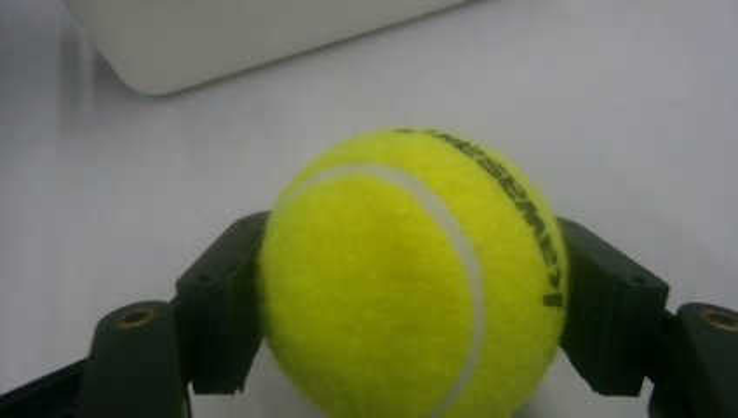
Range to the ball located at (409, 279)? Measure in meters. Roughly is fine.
Roughly 0.06 m.
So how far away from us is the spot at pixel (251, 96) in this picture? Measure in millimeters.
Roughly 196 mm.
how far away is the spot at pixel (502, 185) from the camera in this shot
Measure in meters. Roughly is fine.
Roughly 0.07 m.
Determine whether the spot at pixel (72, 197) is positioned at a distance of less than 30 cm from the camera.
Yes.
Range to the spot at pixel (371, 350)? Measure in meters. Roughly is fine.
Roughly 0.06 m.
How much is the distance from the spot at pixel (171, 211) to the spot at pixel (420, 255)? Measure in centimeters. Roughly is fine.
Roughly 13 cm.
